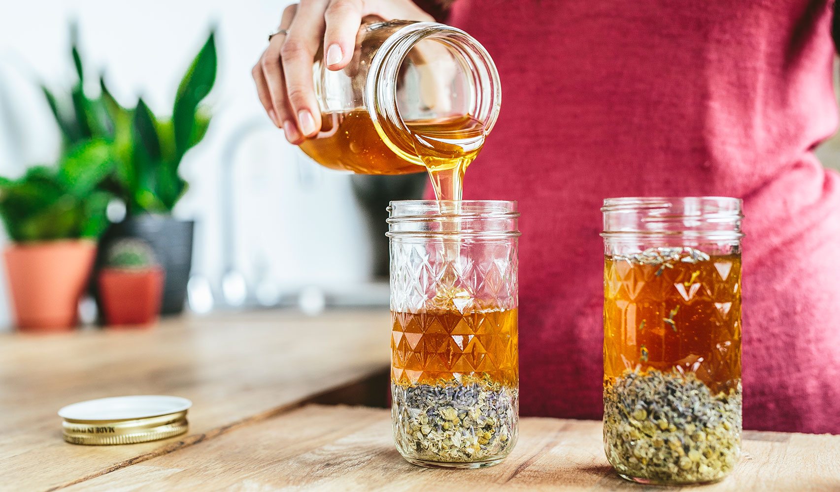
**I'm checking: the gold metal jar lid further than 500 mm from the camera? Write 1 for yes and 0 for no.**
1

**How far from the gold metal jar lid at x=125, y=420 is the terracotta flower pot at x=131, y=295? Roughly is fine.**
approximately 675 mm

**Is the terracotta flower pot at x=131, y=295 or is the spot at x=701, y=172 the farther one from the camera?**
the terracotta flower pot at x=131, y=295

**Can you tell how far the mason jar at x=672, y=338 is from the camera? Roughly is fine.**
approximately 600 mm

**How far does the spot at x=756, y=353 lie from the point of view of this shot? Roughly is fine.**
approximately 811 mm

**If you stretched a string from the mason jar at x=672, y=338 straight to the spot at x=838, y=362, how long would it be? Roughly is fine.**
approximately 277 mm

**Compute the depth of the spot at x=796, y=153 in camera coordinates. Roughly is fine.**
approximately 826 mm

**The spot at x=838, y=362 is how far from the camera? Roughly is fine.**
approximately 823 mm

